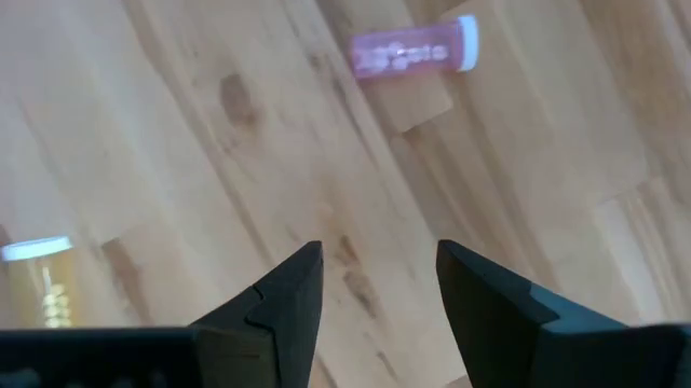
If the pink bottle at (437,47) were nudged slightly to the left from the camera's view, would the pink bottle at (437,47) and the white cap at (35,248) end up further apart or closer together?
closer together

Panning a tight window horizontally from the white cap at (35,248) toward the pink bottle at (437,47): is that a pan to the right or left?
right

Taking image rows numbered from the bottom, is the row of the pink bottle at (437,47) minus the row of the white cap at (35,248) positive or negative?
positive

